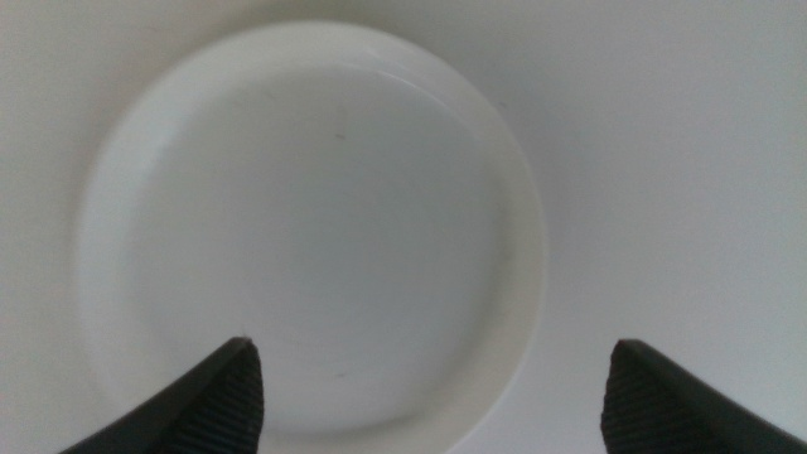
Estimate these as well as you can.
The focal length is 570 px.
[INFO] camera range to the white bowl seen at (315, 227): 247 mm
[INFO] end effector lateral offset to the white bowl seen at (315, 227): 45 mm left
